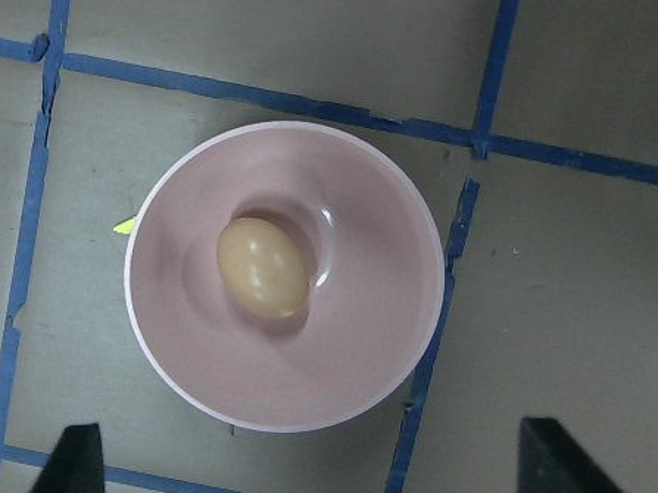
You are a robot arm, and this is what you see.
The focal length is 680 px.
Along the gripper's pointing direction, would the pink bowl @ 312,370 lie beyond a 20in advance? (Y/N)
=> N
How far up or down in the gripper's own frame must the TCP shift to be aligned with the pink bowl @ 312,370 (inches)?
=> 2.2 down
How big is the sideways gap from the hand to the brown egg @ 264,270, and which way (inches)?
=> 0.3 to the left
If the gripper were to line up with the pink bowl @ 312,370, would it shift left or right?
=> right
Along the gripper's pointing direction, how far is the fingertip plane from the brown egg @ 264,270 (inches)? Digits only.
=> 7.5
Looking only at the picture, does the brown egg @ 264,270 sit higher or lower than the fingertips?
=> higher
